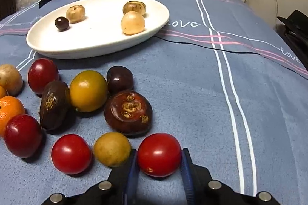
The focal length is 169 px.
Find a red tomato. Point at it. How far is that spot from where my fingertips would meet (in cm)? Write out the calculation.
Where the fingertips would meet: at (161, 158), depth ≈ 12.9 cm
Red tomato: at (159, 151), depth ≈ 10.6 cm
Ahead = object depth - fingertip depth = 10.6 - 12.9 = -2.3 cm
Right of the fingertips ≈ -0.2 cm
Down from the fingertips ≈ -1.1 cm
Straight-line distance = sqrt(ahead^2 + right^2 + down^2) = sqrt((-2.3)^2 + (-0.2)^2 + (-1.1)^2) = 2.6 cm
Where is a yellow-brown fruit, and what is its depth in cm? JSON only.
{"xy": [112, 152], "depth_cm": 11.2}
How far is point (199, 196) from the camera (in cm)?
7.0
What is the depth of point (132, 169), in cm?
9.4
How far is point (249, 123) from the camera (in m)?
0.16
